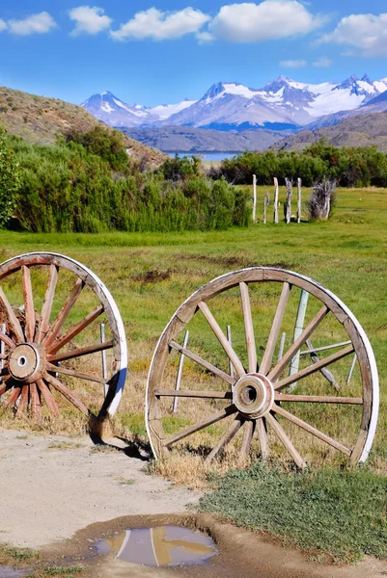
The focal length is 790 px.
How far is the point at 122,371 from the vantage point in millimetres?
9875

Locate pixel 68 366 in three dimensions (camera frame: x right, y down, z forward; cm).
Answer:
(-228, 141, 1433)

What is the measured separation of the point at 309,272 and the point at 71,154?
137ft

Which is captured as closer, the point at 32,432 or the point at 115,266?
the point at 32,432

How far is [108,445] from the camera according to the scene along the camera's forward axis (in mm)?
9891

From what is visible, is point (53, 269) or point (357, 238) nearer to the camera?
point (53, 269)

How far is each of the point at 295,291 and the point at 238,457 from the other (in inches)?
642

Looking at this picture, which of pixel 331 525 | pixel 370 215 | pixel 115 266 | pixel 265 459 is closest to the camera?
pixel 331 525

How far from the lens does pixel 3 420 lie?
427 inches

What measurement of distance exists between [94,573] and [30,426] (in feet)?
15.2

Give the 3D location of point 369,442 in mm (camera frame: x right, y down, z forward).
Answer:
(1722, 1509, 7738)

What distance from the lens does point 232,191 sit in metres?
47.9

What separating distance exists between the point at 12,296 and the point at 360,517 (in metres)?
18.8

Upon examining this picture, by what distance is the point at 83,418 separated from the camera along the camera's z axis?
1077cm

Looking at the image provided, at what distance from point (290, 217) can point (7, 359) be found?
4409 cm

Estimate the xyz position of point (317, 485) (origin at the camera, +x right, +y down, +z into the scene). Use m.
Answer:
(1.19, 1.87, 7.52)

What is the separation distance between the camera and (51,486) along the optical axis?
330 inches

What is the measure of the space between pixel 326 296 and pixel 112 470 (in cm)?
312

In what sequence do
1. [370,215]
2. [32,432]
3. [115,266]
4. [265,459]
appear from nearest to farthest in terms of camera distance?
[265,459]
[32,432]
[115,266]
[370,215]

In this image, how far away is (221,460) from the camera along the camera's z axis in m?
8.81

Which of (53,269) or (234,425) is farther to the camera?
(53,269)

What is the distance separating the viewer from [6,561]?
6441 mm

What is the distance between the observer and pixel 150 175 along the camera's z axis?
49031 mm
